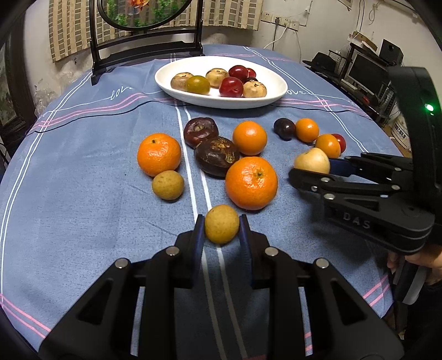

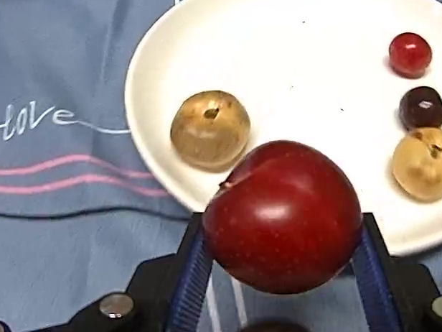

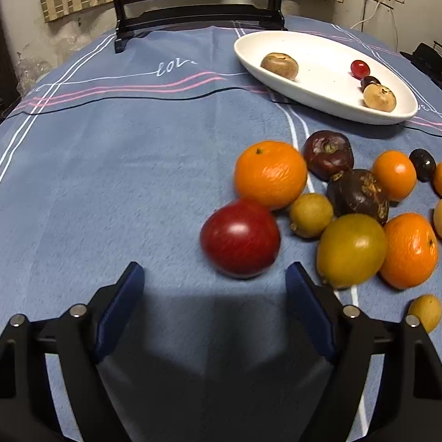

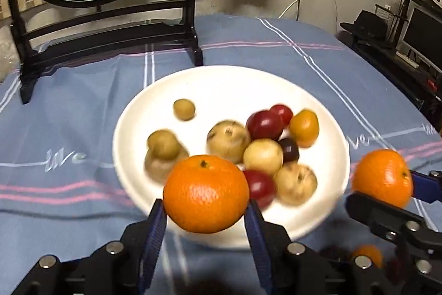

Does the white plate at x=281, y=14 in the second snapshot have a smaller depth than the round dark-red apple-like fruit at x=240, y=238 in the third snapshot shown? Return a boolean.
false
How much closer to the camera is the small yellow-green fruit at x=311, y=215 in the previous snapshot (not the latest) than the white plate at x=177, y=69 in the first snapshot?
19.9 centimetres
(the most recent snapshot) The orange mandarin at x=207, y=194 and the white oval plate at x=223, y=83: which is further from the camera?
the white oval plate
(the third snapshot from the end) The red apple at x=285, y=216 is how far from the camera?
about 9.5 centimetres
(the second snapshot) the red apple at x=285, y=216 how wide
about 3.7 centimetres
